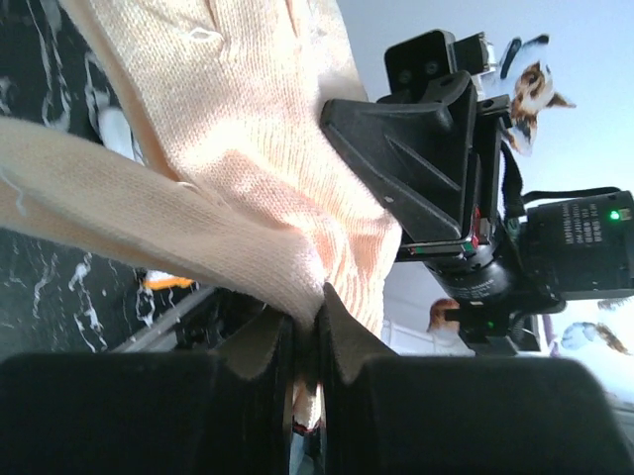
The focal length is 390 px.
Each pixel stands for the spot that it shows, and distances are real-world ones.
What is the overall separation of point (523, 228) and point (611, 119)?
1.647 ft

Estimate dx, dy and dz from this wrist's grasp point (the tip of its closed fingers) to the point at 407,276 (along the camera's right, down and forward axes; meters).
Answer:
(0.198, 0.053, 0.632)

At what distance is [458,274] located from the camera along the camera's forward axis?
24.3cm

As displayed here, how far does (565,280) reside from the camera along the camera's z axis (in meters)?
0.224

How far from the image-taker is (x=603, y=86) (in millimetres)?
567

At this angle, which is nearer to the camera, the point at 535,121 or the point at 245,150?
the point at 245,150

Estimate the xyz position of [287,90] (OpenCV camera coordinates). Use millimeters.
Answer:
(-7, -50, 129)

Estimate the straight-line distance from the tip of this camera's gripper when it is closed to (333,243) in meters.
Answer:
0.022

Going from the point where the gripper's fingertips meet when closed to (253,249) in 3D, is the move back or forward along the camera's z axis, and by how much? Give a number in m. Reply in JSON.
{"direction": "back", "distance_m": 0.036}

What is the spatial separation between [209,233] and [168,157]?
2.4 centimetres

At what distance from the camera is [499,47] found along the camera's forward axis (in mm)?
596

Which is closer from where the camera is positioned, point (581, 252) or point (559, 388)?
point (559, 388)

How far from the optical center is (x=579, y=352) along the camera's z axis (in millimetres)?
671

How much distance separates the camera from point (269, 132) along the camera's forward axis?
128 millimetres

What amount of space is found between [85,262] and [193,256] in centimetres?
22.7

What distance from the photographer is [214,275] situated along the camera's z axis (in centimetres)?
10.9

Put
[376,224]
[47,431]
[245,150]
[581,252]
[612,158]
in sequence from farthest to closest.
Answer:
[612,158]
[581,252]
[376,224]
[245,150]
[47,431]

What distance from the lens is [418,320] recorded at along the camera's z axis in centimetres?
80.1

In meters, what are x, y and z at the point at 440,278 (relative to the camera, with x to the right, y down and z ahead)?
(0.086, 0.025, 0.256)

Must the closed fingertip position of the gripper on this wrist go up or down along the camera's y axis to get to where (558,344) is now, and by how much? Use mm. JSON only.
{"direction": "down", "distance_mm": 165}

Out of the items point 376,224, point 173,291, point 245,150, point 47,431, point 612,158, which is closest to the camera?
point 47,431

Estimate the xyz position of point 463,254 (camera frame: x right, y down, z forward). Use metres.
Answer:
(0.071, 0.006, 0.180)

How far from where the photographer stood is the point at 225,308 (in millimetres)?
487

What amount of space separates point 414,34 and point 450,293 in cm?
52.2

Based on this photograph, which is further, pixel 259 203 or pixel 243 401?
pixel 259 203

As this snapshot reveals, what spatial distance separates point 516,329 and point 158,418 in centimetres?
30.0

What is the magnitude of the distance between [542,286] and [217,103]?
0.217 meters
